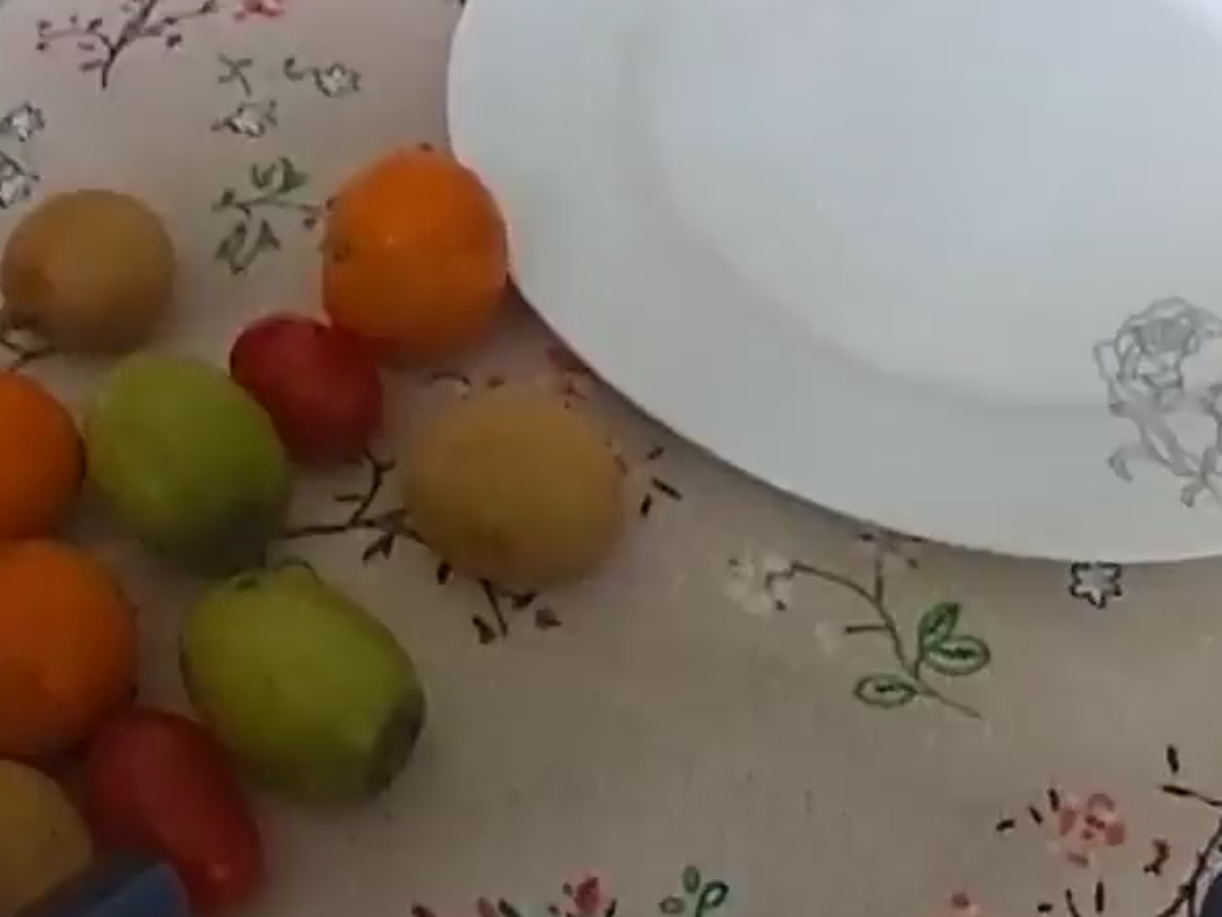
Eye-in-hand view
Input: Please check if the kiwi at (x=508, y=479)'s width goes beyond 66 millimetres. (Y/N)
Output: N
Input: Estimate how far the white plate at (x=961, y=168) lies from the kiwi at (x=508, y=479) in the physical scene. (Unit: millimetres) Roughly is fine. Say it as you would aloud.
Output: One hundred sixteen millimetres
